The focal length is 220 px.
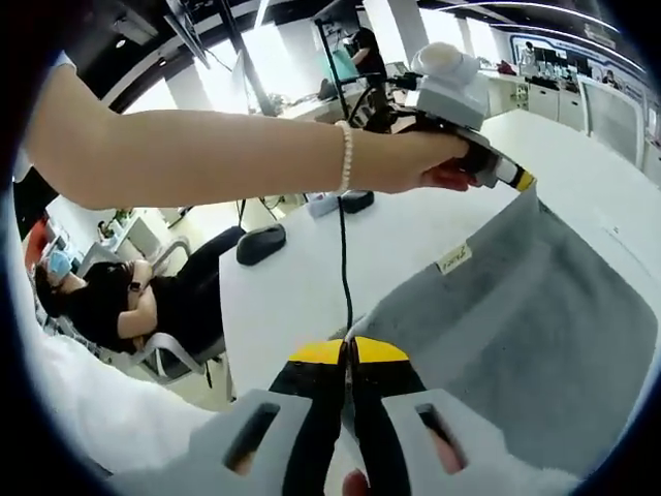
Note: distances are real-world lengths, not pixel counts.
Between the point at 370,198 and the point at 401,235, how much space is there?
0.095m

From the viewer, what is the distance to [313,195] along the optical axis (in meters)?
0.388

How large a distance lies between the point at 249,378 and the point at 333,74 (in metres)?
1.758

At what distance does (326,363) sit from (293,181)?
12.0 cm

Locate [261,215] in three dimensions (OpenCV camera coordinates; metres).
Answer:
(-0.819, -0.261, 2.107)

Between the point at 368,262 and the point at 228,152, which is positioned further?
the point at 368,262

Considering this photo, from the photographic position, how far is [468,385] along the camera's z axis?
137 millimetres

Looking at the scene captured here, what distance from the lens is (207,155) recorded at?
11.7 centimetres

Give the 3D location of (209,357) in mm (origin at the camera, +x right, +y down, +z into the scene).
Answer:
(-456, 397, 566)

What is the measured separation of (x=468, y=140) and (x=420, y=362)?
20.9 cm

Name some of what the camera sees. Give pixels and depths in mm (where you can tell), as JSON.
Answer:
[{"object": "towel", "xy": [516, 331], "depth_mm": 150}, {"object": "small label", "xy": [451, 260]}, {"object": "computer mouse", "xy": [260, 244], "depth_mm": 347}, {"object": "black cable", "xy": [343, 258]}]

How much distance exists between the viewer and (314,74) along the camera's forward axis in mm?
2920

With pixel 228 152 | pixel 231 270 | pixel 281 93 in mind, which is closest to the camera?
pixel 228 152

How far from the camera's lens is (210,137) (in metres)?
0.114

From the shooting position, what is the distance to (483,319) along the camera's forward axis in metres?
0.174

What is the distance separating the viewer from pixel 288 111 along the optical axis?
2.382 meters

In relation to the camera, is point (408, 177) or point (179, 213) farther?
point (179, 213)

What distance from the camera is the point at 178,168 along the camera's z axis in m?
0.112
